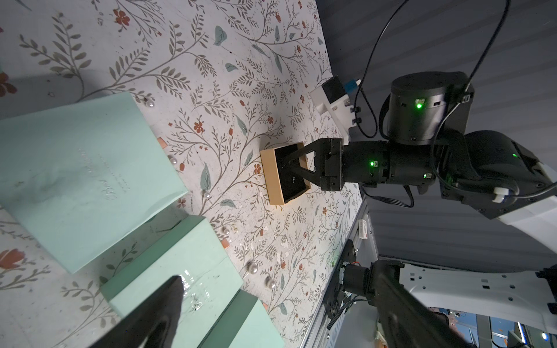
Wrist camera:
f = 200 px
How far apart sideways are the gripper tips and the mint-green box lid at (188, 254), and in what direction (cm)? left 8.4 cm
How much does the wrist need to advance for the fingertips to be even with the mint-green box lid at (188, 254) (cm)? 7.0 cm
